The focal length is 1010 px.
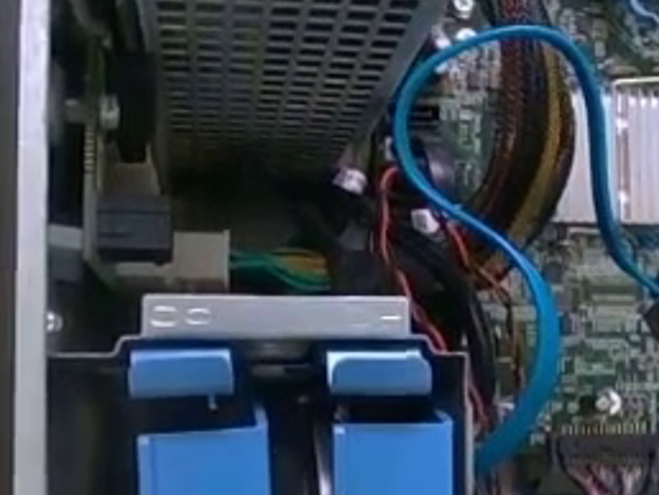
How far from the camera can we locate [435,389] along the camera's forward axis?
0.556 feet

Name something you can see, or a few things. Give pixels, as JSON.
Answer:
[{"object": "blue disk wire", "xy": [545, 348]}]

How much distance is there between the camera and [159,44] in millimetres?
196

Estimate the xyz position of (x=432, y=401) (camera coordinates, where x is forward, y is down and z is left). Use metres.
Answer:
(0.170, 0.026, -0.018)

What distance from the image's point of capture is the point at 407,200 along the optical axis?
235 mm

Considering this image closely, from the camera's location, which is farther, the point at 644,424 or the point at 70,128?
the point at 644,424

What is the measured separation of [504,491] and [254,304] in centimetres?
16.5

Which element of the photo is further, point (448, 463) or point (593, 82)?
point (593, 82)

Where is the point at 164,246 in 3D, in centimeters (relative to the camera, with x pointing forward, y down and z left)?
(18.8, 0.0, 3.0)

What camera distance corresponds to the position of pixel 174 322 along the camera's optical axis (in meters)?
0.165

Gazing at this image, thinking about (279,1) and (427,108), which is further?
(427,108)

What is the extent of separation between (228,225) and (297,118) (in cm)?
6.1

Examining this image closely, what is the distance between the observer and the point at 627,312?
313 millimetres

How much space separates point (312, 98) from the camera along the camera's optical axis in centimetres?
22.6

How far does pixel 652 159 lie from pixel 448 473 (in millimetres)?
182

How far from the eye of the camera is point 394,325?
0.169 meters

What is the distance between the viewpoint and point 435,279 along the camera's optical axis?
23.4 cm

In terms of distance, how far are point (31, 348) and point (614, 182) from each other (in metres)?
0.210
